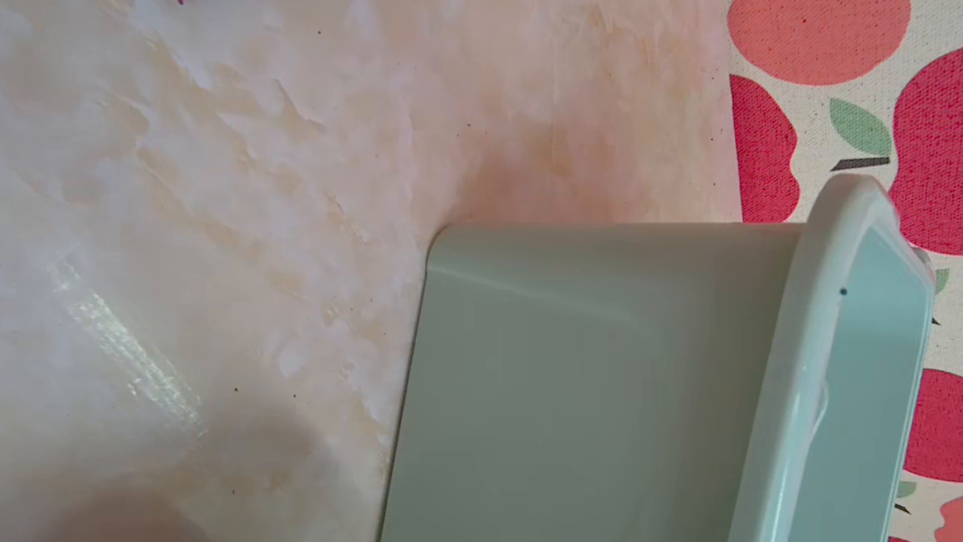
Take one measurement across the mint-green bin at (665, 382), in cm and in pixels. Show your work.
Actual span ~ 27.0 cm
Edges: (396, 456), (884, 541)
Span in pixels = sqrt((884 - 396)**2 + (541 - 456)**2) = 495 px
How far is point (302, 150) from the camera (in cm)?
24.3
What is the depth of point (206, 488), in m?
0.24
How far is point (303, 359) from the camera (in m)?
0.26
